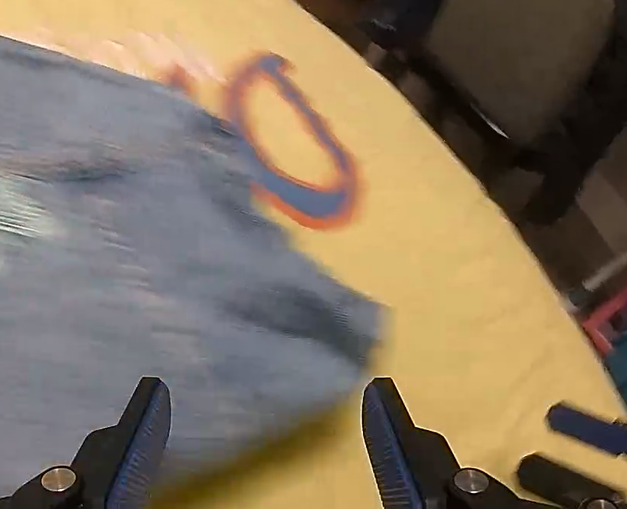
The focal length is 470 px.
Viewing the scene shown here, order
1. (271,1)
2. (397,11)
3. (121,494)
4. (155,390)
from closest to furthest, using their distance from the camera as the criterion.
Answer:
(121,494)
(155,390)
(271,1)
(397,11)

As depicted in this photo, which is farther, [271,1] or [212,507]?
[271,1]

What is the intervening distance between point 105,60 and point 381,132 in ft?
0.957

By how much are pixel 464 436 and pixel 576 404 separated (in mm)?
161

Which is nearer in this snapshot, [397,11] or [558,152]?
[558,152]

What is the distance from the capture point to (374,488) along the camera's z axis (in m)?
0.245

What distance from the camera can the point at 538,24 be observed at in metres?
0.792

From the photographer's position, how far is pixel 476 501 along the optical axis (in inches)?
2.74

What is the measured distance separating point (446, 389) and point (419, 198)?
19.8 centimetres

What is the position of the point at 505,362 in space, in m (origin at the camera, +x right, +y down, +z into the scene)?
(0.158, 0.087, 0.357)

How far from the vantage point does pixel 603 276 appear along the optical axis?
4.376 ft

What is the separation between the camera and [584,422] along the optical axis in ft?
0.731

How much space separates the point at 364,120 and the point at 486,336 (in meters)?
0.263

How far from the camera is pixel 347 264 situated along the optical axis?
1.117 feet

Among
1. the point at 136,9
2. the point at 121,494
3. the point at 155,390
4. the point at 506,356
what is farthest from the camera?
the point at 136,9

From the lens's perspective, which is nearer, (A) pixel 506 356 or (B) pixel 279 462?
(B) pixel 279 462

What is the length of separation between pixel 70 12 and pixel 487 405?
21.34 inches

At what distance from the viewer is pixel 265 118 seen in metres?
0.415

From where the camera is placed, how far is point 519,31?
0.836 meters

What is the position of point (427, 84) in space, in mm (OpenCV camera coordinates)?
(293, -425, 1117)

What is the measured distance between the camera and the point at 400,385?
29.5cm

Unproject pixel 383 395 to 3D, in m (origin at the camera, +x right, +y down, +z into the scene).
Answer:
(0.017, 0.033, 0.106)

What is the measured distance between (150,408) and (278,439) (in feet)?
0.512
